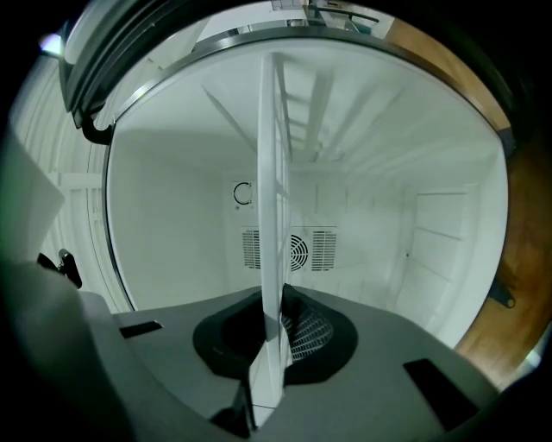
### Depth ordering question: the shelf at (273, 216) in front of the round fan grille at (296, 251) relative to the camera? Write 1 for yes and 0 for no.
1

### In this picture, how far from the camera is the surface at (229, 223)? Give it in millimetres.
273

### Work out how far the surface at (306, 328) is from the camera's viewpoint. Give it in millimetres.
68

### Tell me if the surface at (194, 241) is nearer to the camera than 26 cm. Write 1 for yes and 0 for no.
1

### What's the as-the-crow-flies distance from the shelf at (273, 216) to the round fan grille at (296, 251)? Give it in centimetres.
20.0

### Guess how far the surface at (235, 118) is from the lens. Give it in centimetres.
9.5

